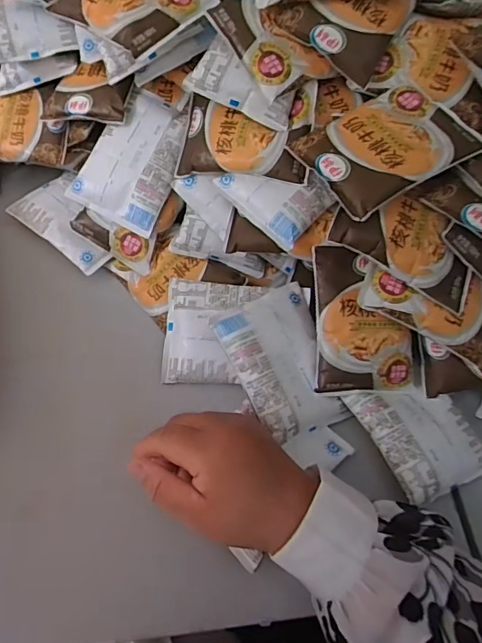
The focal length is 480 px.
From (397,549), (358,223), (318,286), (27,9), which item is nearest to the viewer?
(397,549)

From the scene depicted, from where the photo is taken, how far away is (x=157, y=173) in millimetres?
466

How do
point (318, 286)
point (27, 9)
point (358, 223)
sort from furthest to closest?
point (27, 9) > point (318, 286) > point (358, 223)

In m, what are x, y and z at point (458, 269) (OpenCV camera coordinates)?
(0.182, -0.044, 0.410)

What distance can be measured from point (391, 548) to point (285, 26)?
0.417 metres

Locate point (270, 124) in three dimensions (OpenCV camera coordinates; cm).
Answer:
(2.6, -17.5, 42.3)

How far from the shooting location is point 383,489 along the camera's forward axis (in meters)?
0.409

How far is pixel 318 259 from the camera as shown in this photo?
41.9 centimetres

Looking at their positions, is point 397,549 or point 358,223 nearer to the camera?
point 397,549

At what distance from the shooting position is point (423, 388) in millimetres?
438

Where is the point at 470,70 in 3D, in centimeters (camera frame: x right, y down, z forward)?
(20.1, -22.0, 42.1)

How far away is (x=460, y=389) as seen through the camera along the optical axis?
440 millimetres

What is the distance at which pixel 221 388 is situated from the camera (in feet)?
1.467

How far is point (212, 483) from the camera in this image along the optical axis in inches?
12.66

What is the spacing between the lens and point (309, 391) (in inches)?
16.54

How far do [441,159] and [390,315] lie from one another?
129 mm

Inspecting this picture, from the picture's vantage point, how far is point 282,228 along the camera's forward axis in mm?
418

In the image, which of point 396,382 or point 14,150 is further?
point 14,150

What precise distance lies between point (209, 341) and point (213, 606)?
216 millimetres

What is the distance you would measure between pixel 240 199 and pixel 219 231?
4.4cm

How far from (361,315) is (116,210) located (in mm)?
257

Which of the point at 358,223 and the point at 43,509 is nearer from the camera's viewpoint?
the point at 358,223

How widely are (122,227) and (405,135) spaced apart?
273 mm
